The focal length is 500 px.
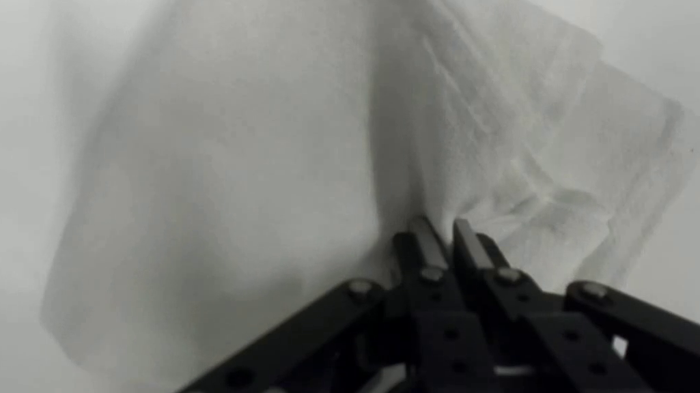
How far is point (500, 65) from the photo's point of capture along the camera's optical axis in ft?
0.552

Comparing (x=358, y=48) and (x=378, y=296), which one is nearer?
(x=378, y=296)

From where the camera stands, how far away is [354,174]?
172 millimetres

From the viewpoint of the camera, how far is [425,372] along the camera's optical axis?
0.288 ft

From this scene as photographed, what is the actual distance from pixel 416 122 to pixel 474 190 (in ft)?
0.100

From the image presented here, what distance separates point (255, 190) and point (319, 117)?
0.032 metres

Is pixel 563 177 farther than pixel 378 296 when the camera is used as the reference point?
Yes

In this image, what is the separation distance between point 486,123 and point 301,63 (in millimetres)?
64

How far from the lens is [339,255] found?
178mm

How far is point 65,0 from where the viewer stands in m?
0.158

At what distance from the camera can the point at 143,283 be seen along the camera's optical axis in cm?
17.4

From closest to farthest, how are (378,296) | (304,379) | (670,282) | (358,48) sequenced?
(304,379) → (378,296) → (358,48) → (670,282)

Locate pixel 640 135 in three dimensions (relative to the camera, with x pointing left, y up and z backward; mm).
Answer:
(-107, 23, -186)

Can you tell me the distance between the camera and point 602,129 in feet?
0.604

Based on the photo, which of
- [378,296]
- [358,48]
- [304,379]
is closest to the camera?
[304,379]

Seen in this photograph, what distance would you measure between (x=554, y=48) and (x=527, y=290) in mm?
95

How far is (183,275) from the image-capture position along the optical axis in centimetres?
17.3

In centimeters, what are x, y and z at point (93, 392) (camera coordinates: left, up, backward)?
(9.5, -7.3, -18.5)

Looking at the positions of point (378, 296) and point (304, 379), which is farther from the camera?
point (378, 296)

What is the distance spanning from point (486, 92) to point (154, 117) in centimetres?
10.9

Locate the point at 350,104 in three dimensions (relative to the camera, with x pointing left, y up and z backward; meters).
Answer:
(0.000, 0.031, -0.167)

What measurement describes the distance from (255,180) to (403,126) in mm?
53

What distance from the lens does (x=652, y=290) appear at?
199 millimetres
